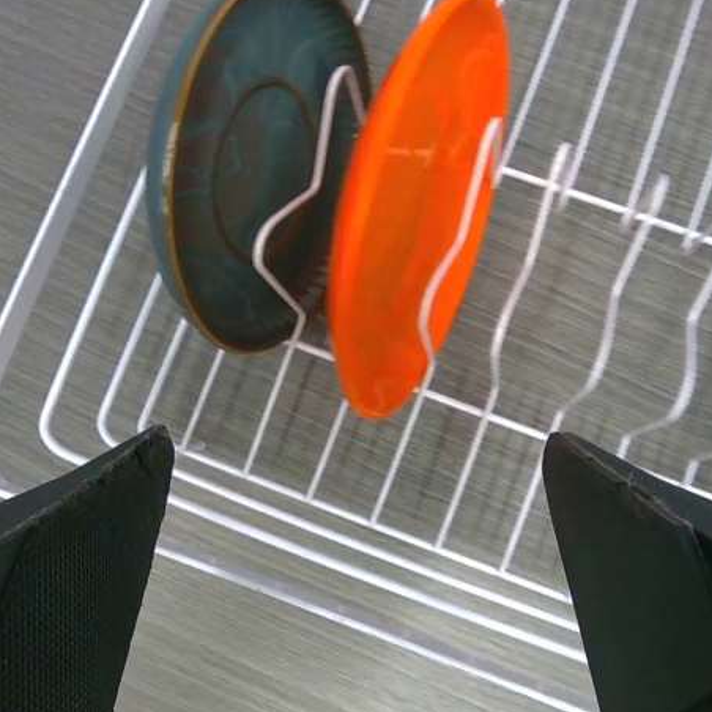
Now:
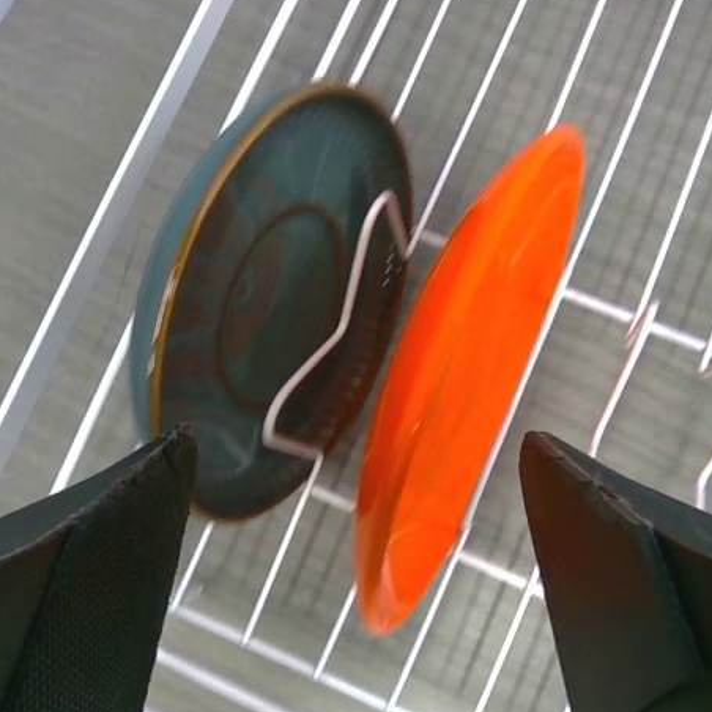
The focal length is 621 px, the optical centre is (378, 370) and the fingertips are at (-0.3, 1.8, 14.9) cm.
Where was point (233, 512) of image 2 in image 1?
[242, 346]
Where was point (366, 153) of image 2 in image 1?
[324, 32]
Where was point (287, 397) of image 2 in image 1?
[273, 247]
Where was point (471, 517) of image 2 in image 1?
[436, 358]
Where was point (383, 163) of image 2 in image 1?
[339, 42]
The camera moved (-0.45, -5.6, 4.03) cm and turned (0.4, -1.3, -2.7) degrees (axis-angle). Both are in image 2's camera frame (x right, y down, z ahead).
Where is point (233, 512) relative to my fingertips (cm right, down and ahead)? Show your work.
In image 1: (242, 346)
Lens distortion: small
Corrected for the turn = (242, 346) rotated by (-0.4, 1.3, 2.7) degrees = (258, 344)
Shift in y = 344 - 512 = -168 px
Pixels from centre = 344 - 370 = -26 px
Depth = (focal length · move down - pixels from centre · move ahead) / shift = (621 · (-5.6) - (-26) · 4.03) / (-168) = (-3477.6 - (-104.78)) / (-168) = -3372.82 / (-168) = 20.1 cm
Right of the camera = (x - centre x) · depth / focal length = (233 - 378) · 20.1 / 621 = -4.7 cm
Down from the camera = (y - centre y) · depth / focal length = (512 - 370) · 20.1 / 621 = 4.6 cm
From the fingertips = (right, down, depth) - fingertips = (-4.7, 4.6, 20.1) - (-0.3, 1.8, 14.9) = (-4.4, 2.8, 5.2) cm
Between the fingers? no
